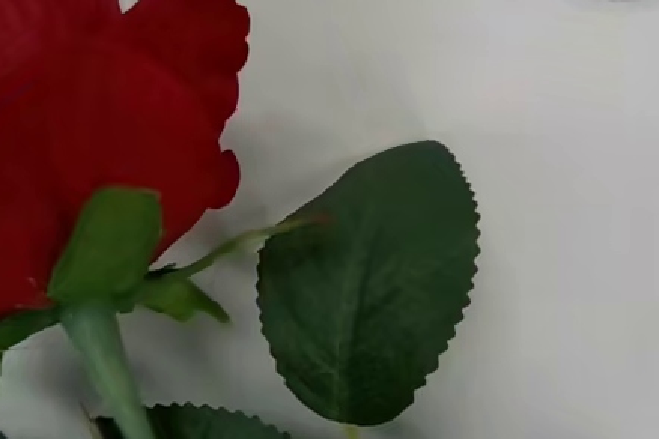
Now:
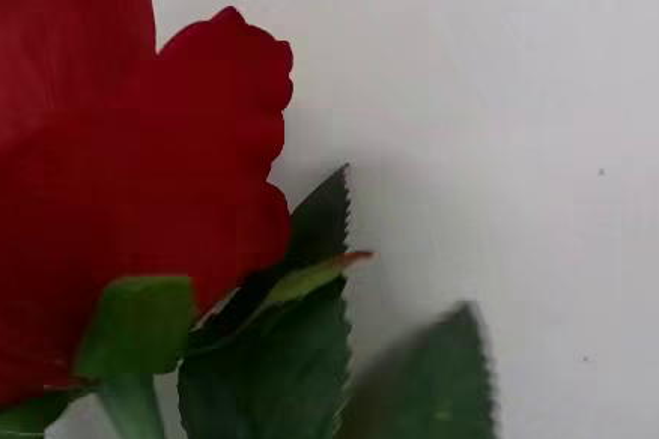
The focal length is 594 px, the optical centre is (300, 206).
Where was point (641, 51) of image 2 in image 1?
out of view
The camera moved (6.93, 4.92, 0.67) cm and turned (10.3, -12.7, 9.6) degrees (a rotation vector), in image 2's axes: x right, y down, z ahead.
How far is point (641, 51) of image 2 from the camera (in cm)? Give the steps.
In image 1: out of view, so can't triangulate
Depth by eye ≈ 11.6 cm
